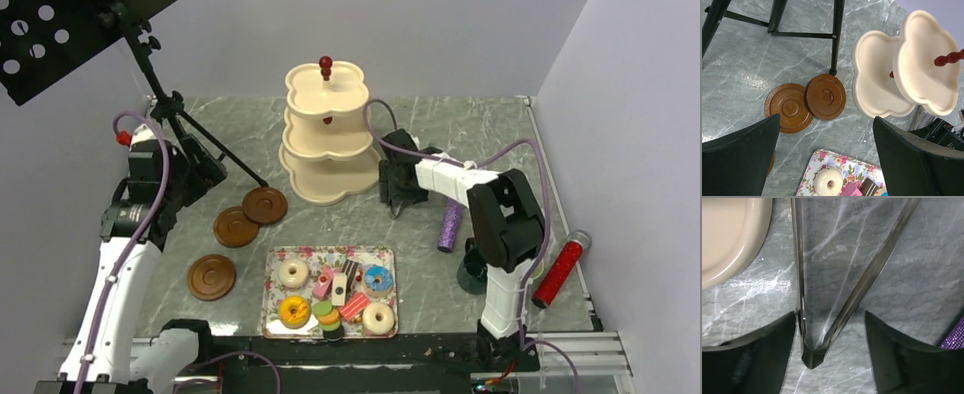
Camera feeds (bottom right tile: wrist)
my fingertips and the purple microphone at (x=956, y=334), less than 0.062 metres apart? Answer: Nope
